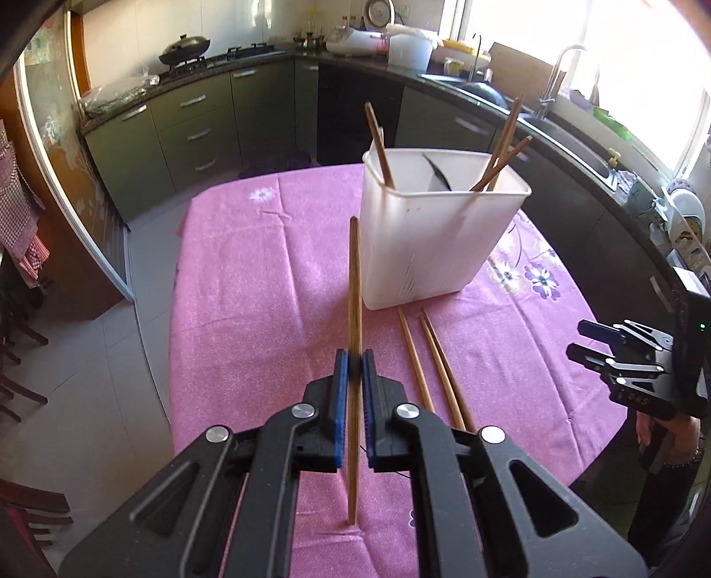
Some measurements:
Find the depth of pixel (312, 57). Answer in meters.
about 1.05 m
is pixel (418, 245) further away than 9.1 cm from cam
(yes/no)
yes
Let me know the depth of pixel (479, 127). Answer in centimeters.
about 68 cm
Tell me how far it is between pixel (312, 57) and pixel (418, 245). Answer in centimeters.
about 149 cm
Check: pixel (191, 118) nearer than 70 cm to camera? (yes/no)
no
